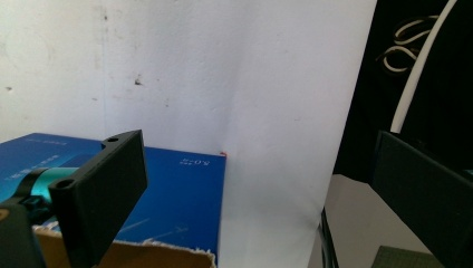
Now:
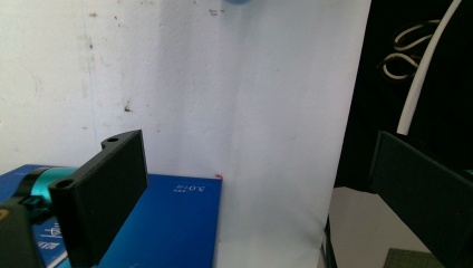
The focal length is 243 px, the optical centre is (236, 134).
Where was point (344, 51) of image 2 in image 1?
[349, 37]
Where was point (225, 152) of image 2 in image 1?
[231, 130]
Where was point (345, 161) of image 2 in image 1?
[342, 149]
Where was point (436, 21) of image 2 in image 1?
[435, 17]
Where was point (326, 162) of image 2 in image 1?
[326, 144]
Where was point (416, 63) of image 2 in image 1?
[415, 56]
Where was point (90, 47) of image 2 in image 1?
[105, 18]
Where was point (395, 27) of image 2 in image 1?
[398, 21]
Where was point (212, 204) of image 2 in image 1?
[217, 176]
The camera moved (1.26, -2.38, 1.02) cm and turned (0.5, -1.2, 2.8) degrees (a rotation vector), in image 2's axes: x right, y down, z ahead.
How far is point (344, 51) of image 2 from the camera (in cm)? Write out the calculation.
In image 1: (349, 37)
Lens distortion: small
Without the rotation = (349, 37) rotated by (-0.5, 1.2, -2.8) degrees = (350, 33)
Disparity in y = 33 - 51 = -18 px
Pixels from centre = 33 - 134 = -101 px
Depth = (focal length * move down - pixels from centre * move ahead) / disparity = (243 * (-2.38) - (-101) * 1.02) / (-18) = (-578.34 - (-103.02)) / (-18) = -475.32 / (-18) = 26.4 cm
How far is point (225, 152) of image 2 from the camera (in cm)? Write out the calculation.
In image 1: (231, 130)
Lens distortion: small
Without the rotation = (231, 130) rotated by (-0.5, 1.2, -2.8) degrees = (236, 132)
Disparity in y = 132 - 152 = -20 px
Pixels from centre = 132 - 134 = -2 px
Depth = (focal length * move down - pixels from centre * move ahead) / disparity = (243 * (-2.38) - (-2) * 1.02) / (-20) = (-578.34 - (-2.04)) / (-20) = -576.3 / (-20) = 28.8 cm
